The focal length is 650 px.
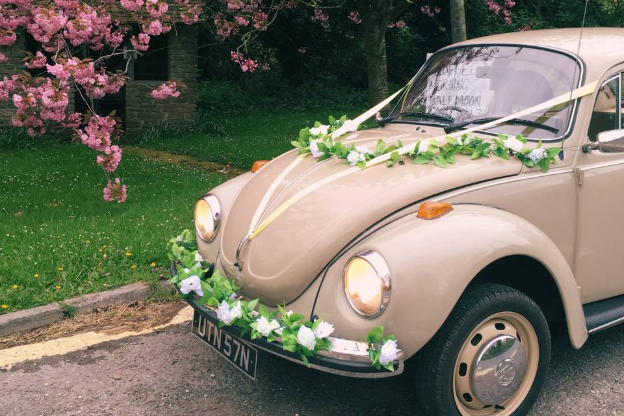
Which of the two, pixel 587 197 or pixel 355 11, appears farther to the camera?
pixel 355 11

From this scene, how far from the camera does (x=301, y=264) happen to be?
9.84 ft

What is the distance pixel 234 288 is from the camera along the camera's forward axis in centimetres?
321

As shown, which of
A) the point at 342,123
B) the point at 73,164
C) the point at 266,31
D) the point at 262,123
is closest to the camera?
the point at 342,123

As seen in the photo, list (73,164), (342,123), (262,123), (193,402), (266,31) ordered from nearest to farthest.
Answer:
1. (193,402)
2. (342,123)
3. (73,164)
4. (262,123)
5. (266,31)

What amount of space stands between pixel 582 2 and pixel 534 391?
21.6 metres

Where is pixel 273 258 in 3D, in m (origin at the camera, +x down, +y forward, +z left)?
(0.24, 3.11, 0.18)

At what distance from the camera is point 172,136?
15.0m

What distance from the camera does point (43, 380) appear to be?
3689mm

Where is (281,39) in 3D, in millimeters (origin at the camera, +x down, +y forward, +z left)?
(-5485, 21125, 1008)

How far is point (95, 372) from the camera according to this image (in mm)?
3791

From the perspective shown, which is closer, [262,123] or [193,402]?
[193,402]

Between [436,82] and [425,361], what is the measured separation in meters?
2.07

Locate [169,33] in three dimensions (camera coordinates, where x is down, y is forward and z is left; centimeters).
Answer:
(-421, 1559, 344)

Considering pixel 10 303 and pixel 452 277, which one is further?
pixel 10 303

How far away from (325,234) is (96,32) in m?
5.48

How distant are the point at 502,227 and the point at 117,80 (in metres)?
5.97

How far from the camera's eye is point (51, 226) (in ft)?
20.4

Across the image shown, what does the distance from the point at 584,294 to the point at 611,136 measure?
0.88 metres

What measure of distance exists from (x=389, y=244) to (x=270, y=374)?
1.32 m

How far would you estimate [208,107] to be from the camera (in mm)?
18156

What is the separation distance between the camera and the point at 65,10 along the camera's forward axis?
687 centimetres

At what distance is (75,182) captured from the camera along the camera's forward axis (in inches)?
357
